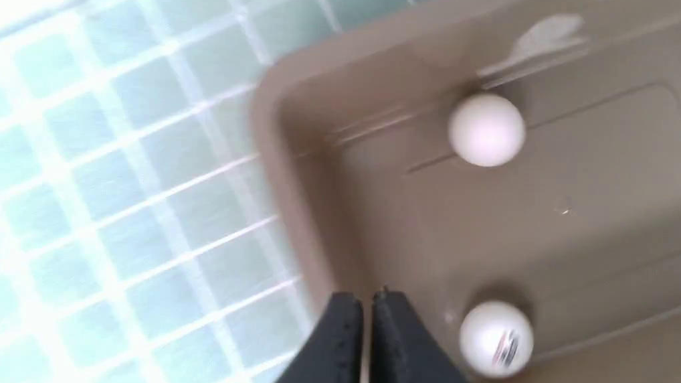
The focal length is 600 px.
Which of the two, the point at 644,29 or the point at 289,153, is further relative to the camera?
the point at 644,29

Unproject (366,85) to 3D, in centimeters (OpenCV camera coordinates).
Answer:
(1.3, -5.3, 30.2)

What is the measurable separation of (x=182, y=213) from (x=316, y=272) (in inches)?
5.02

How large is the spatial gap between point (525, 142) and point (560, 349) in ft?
0.403

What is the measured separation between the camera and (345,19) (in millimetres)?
361

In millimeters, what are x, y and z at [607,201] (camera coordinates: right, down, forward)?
(158, 6, 355)

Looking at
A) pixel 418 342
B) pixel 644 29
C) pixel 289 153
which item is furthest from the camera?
pixel 644 29

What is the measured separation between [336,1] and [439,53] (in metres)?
0.097

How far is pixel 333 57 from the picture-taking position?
0.875 feet

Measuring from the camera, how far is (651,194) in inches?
13.92

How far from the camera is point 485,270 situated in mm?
357

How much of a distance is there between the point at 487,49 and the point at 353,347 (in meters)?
0.248

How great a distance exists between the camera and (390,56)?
10.84 inches

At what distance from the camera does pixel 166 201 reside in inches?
14.40

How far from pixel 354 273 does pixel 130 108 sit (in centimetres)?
17.1

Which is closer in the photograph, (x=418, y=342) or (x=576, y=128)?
(x=418, y=342)

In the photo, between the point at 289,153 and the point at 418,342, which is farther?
the point at 289,153

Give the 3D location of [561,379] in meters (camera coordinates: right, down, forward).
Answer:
(0.121, 0.103, 0.330)

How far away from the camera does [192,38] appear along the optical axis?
364 mm

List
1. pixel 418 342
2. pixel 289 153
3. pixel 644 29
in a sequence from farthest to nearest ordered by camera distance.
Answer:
1. pixel 644 29
2. pixel 289 153
3. pixel 418 342

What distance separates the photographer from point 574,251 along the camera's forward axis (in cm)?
35.5

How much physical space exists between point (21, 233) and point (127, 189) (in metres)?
0.069

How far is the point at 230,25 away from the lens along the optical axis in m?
0.363
